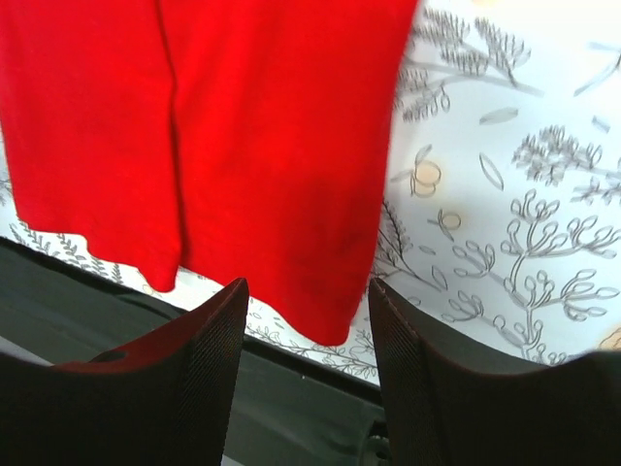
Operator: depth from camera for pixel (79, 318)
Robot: 30.2 cm
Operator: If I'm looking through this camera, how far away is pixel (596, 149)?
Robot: 11.6 cm
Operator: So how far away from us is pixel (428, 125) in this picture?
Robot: 13.3 cm
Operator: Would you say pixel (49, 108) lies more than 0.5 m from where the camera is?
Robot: no
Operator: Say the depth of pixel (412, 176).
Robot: 14.3 cm
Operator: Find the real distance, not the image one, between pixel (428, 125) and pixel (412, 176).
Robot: 1.9 cm
